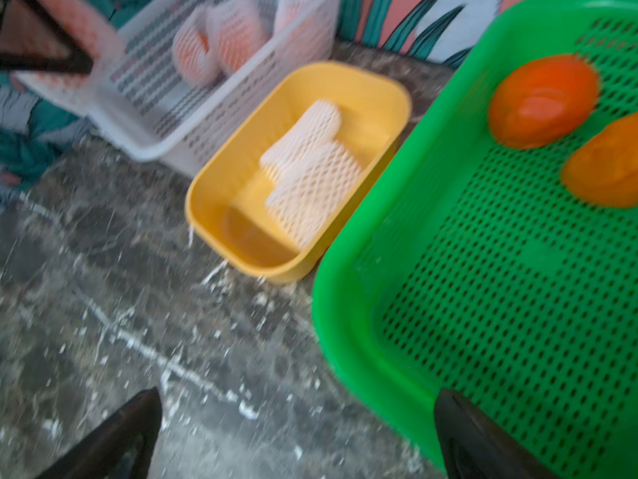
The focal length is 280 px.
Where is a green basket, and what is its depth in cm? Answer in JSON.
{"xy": [502, 291], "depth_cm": 24.8}
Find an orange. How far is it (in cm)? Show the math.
Pixel: (543, 101)
Edges: (522, 65), (562, 136)
Size in pixels = √((562 − 522)² + (136 − 65)²) = 81 px
Actual size ≈ 7.2 cm
Distance = focal length × actual size / size in pixels = 280 × 7.2 / 81 = 24.9 cm
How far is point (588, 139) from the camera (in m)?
0.283
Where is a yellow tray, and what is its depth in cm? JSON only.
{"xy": [231, 187], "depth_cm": 35.1}
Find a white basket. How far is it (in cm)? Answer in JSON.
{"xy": [166, 120], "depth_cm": 46.8}
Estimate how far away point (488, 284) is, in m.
0.253
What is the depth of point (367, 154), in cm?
34.4
